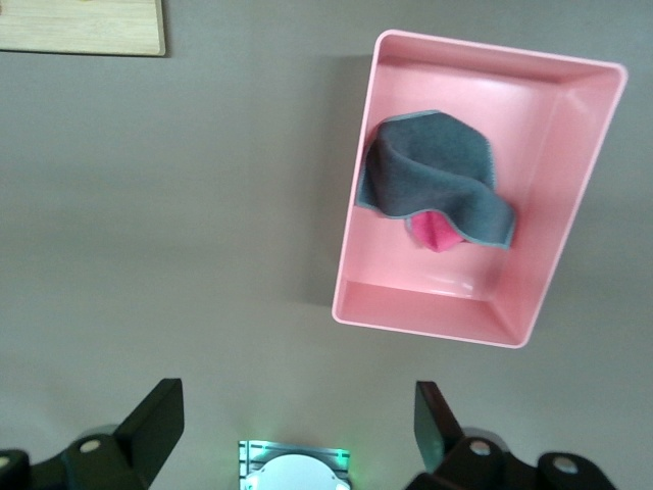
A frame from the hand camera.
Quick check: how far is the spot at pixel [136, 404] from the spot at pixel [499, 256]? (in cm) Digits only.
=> 63.2
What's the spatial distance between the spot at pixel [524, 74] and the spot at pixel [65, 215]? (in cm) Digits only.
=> 62.8
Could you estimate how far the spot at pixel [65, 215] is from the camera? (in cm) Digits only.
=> 55.5
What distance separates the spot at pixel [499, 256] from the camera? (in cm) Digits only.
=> 54.4
